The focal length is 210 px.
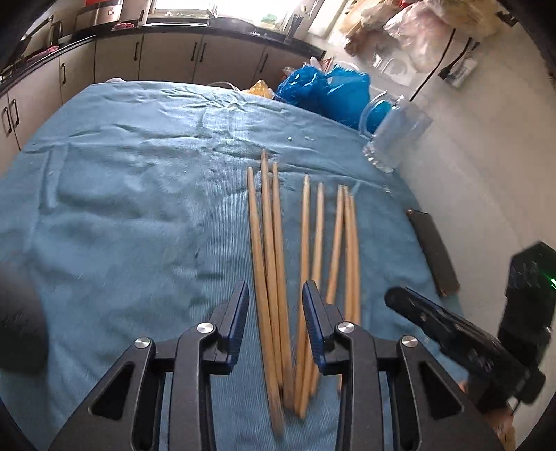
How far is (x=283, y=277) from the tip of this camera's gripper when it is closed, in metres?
0.037

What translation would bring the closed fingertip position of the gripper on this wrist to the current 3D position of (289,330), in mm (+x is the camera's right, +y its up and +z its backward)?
(11, -38, -16)

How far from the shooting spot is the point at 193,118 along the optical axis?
248 millimetres

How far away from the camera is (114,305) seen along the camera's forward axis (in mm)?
107

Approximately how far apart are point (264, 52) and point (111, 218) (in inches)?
49.92

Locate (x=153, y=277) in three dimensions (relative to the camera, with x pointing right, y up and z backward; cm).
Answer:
(-8.6, -3.2, -13.0)

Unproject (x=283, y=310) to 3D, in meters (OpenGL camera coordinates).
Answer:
(0.005, -0.058, -0.151)

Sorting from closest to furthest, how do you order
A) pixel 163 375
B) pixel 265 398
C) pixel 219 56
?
pixel 163 375 < pixel 265 398 < pixel 219 56

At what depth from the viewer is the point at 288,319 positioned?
14.9 centimetres

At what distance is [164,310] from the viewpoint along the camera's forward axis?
12.2cm

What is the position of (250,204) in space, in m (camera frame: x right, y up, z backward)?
(-0.024, 0.026, -0.199)

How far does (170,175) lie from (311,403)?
0.231 meters

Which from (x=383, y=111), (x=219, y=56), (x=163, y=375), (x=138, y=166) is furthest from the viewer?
(x=219, y=56)

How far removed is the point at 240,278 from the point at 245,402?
0.092 meters

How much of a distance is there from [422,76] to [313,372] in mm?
741

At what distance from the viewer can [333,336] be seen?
2.96 inches

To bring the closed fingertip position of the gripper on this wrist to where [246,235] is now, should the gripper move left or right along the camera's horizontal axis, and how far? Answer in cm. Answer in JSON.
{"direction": "left", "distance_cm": 2.5}

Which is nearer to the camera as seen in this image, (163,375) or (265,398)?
(163,375)

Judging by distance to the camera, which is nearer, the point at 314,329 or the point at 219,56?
the point at 314,329

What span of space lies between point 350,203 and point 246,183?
135mm

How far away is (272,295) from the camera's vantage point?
155 millimetres

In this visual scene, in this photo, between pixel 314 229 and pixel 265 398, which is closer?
pixel 265 398

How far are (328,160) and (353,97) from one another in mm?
364

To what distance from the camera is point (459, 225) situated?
1.162ft

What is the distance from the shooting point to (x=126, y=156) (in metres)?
0.175

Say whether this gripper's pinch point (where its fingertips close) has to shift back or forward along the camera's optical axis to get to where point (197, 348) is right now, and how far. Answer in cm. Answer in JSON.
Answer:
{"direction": "back", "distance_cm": 6.4}

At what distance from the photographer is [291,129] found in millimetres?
320
